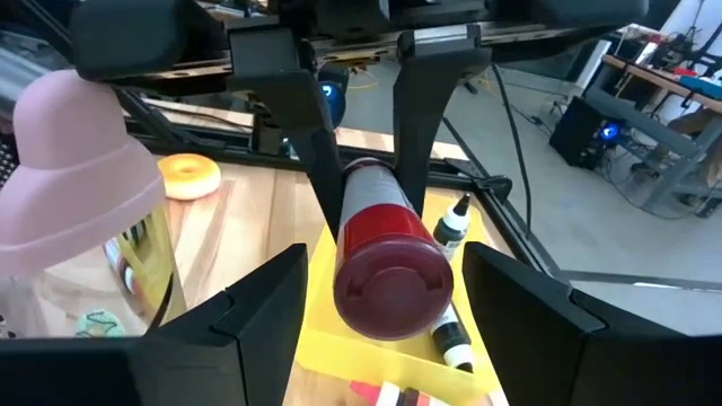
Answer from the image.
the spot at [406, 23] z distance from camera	128 mm
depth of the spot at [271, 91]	124 mm
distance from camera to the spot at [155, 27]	114 mm
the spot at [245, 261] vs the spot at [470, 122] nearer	the spot at [245, 261]
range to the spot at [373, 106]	3279 mm
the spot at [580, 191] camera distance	2837 mm
